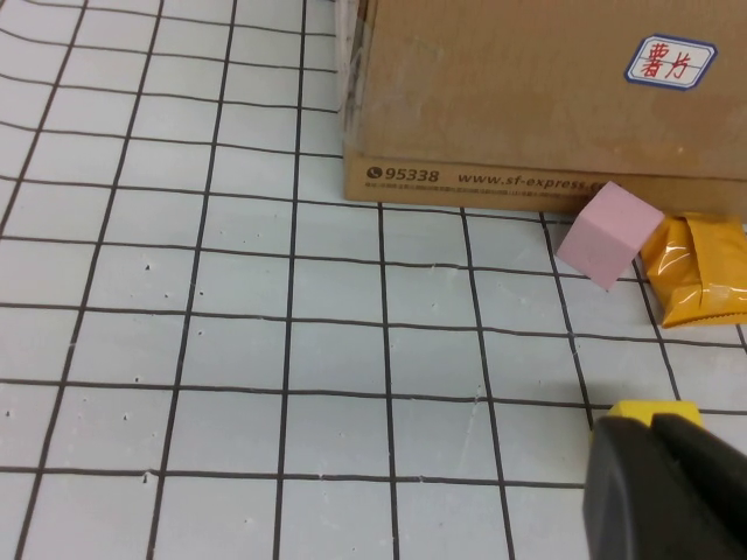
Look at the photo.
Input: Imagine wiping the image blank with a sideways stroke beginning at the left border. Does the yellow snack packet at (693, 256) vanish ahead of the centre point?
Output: No.
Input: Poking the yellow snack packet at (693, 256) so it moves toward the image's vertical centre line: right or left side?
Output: Right.
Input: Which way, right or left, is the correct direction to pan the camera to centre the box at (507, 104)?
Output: Right.
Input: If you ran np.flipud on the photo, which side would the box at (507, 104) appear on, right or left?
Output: Right.
